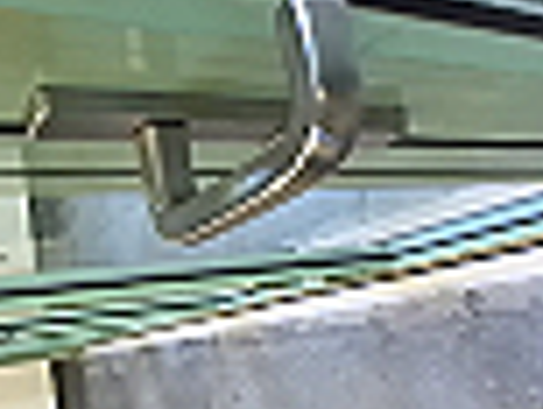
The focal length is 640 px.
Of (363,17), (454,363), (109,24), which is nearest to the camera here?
(109,24)

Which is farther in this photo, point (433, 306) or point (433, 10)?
point (433, 306)

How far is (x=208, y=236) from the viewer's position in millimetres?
260

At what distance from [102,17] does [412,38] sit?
135mm

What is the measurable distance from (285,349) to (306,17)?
206.6 centimetres

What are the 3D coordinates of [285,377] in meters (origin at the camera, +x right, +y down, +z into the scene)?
(0.050, 0.597, 2.173)

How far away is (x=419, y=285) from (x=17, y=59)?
147.8 centimetres

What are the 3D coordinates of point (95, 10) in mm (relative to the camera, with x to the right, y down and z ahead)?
(-57, -63, 211)

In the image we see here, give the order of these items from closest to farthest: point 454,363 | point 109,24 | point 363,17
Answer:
1. point 109,24
2. point 363,17
3. point 454,363

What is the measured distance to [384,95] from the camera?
12.70 inches

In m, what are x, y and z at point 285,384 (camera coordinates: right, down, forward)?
(0.050, 0.622, 2.173)

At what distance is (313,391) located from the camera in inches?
79.84

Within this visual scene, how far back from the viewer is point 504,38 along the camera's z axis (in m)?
0.310

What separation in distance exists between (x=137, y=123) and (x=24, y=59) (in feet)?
0.181

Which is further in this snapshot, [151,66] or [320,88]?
[151,66]

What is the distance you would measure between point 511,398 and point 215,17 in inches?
53.20

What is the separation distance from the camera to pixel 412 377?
64.16 inches

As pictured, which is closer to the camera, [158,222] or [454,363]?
[158,222]

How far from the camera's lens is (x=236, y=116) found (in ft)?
0.952

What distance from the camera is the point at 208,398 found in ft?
8.981

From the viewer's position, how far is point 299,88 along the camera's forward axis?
0.598 ft

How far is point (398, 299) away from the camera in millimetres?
1675
